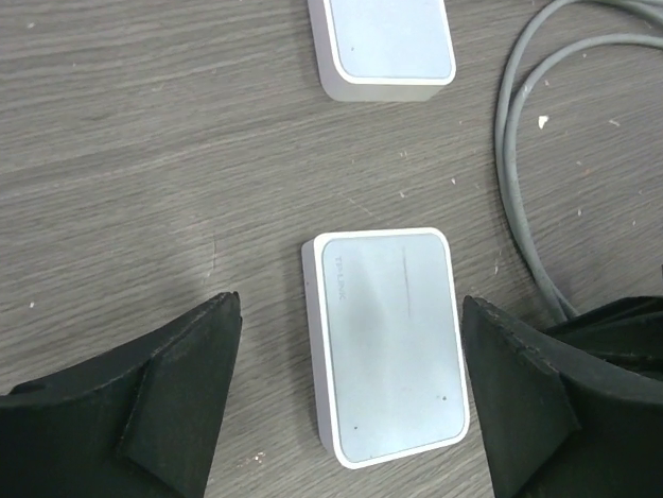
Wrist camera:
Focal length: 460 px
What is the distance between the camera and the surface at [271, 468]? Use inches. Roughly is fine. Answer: 8 inches from the camera.
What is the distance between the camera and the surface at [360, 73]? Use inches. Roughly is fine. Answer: 9 inches from the camera.
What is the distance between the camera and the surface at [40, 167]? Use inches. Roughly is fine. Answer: 8 inches from the camera.
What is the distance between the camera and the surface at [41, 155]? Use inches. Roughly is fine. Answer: 8 inches from the camera.
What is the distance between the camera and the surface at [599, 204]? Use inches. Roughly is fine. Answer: 11 inches from the camera.
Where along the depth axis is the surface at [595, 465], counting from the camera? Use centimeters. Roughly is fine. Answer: Approximately 6 centimeters.
